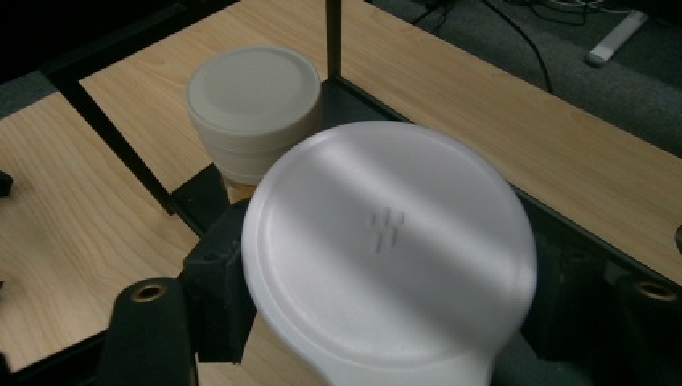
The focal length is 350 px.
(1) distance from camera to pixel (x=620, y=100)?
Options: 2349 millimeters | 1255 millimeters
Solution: 1255 millimeters
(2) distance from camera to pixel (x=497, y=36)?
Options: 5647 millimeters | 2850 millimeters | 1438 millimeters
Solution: 1438 millimeters
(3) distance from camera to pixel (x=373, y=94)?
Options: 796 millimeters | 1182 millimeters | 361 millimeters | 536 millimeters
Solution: 361 millimeters
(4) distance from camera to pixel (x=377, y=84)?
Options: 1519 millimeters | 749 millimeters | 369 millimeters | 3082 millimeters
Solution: 369 millimeters
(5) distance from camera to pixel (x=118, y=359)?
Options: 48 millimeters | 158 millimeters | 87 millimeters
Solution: 48 millimeters
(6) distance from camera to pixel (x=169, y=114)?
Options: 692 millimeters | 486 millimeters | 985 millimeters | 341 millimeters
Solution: 341 millimeters
